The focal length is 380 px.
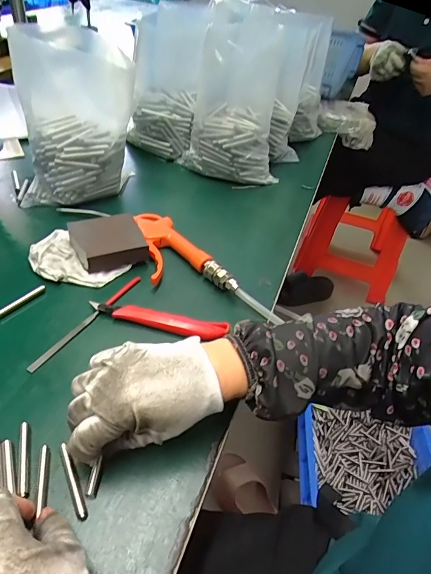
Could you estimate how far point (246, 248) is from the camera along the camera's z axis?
660 millimetres

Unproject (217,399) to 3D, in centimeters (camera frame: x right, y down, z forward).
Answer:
(0.2, 8.5, 28.7)

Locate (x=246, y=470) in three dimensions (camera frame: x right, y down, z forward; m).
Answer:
(0.078, 0.458, 0.945)

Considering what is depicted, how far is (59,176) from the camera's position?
1.729 ft

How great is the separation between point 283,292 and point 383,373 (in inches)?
53.14

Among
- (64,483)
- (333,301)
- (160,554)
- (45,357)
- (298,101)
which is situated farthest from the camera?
(333,301)

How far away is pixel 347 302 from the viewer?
1.769m

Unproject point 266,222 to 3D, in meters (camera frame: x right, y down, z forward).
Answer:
(0.085, -0.108, 0.641)

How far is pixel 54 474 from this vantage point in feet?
0.952

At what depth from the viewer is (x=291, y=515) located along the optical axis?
1.311 ft

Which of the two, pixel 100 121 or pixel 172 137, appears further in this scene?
pixel 172 137

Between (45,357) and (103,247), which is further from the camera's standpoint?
(103,247)

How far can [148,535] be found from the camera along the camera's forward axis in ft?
0.873

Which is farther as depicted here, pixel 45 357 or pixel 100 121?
pixel 100 121

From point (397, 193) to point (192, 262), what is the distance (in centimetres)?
122.2

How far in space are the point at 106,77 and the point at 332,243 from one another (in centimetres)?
176.5

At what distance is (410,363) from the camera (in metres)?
0.302

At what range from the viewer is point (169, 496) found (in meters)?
0.287

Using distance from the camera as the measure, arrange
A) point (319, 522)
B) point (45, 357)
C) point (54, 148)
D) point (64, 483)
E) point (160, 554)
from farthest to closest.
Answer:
1. point (54, 148)
2. point (319, 522)
3. point (45, 357)
4. point (64, 483)
5. point (160, 554)

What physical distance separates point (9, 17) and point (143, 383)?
1120mm

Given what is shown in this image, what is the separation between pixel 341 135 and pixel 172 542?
896 mm

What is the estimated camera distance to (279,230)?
640 mm

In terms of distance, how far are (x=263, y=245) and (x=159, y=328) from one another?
0.304m
